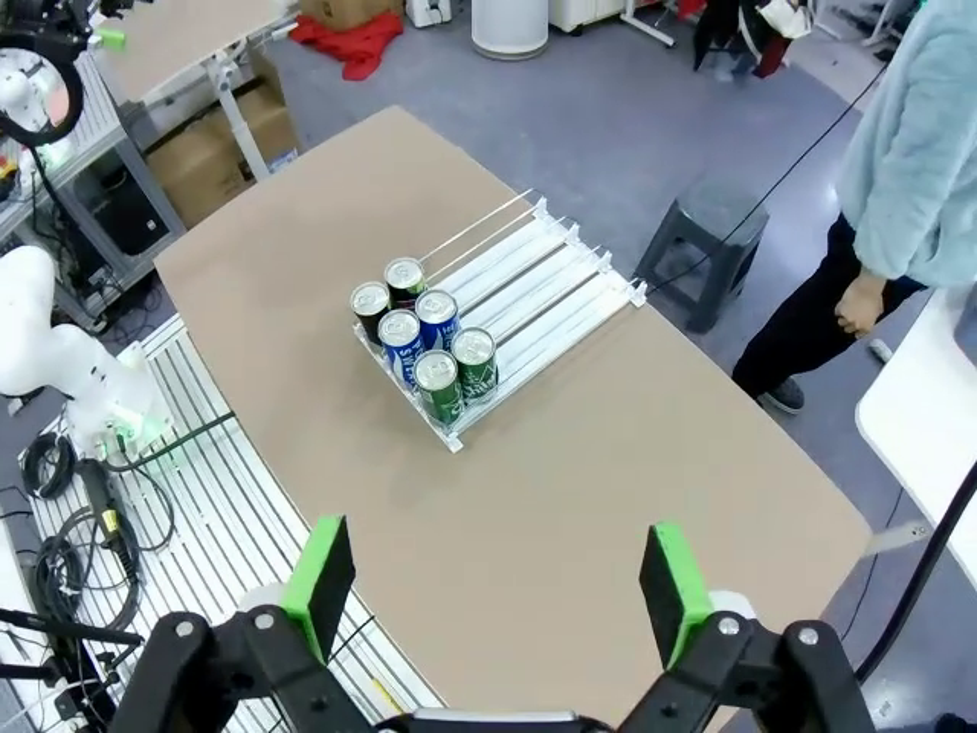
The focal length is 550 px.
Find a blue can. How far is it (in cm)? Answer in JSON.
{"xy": [435, 306], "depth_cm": 66.9}
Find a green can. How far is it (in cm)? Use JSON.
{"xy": [473, 347], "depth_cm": 64.6}
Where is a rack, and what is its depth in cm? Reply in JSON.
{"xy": [541, 290], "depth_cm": 83.6}
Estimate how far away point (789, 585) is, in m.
0.636
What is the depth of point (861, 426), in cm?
73.5
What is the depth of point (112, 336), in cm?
185.1
